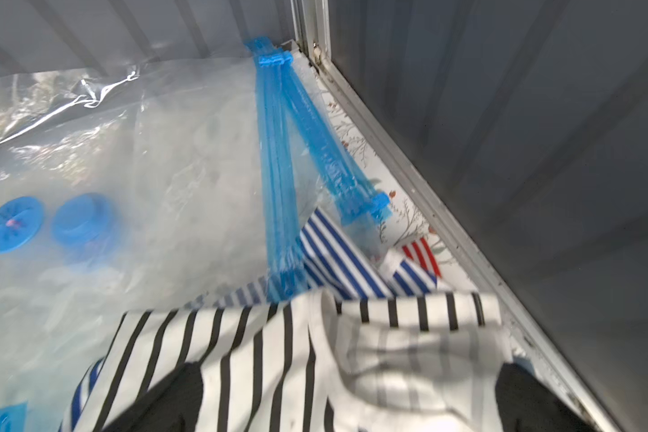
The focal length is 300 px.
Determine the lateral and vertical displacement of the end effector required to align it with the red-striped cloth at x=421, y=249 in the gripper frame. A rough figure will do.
right 6 cm and down 7 cm
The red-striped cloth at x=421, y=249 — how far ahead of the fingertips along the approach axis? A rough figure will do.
around 18 cm
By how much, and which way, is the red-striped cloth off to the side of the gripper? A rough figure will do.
right 6 cm
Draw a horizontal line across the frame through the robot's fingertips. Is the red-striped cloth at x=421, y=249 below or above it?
above
